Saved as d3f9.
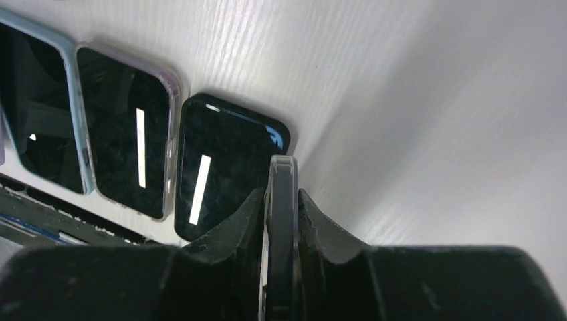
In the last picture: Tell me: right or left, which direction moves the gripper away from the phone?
Right
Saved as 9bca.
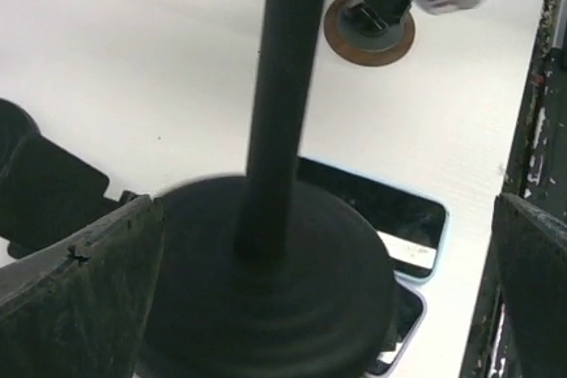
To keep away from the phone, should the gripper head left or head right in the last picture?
Left
